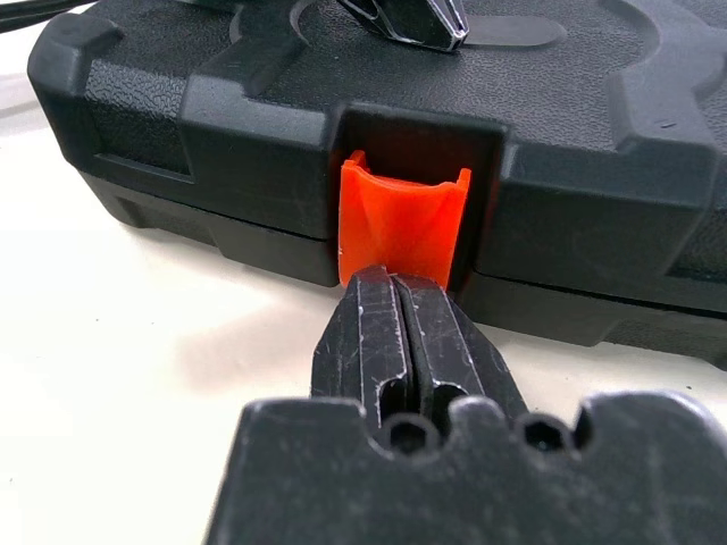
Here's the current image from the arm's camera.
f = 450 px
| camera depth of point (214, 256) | 14.6 centimeters |
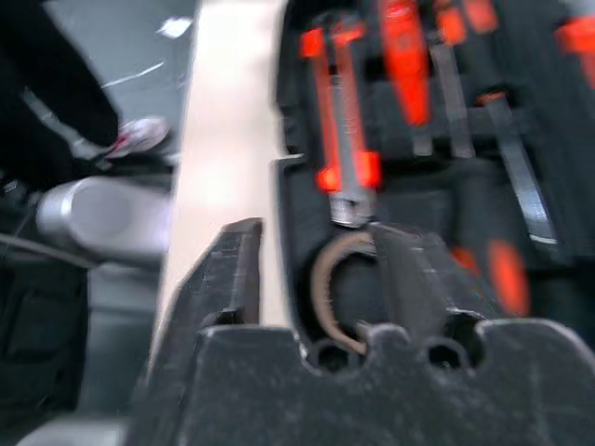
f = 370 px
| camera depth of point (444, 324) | 6.6 centimeters |
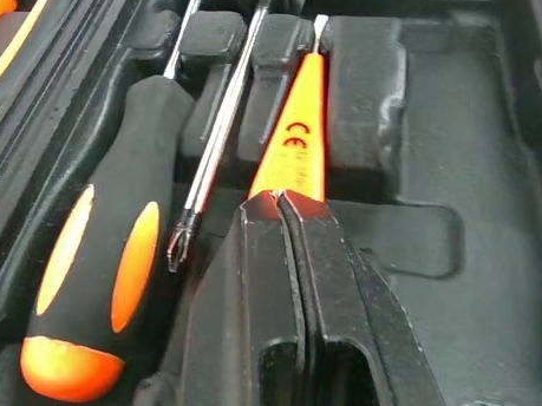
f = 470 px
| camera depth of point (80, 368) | 9.0 centimeters |
